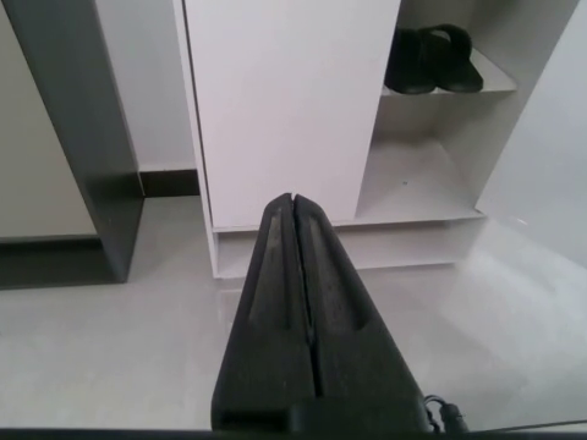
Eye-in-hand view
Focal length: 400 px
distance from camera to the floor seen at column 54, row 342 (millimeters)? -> roughly 715 mm
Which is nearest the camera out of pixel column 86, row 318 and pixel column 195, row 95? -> pixel column 195, row 95
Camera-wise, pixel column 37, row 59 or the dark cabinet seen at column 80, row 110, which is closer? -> pixel column 37, row 59
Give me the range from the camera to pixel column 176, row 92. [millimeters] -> roughly 843 mm
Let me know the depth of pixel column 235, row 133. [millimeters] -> roughly 601 mm
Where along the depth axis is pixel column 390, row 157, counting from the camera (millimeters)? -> roughly 902 mm
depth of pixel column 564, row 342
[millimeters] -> roughly 807 mm
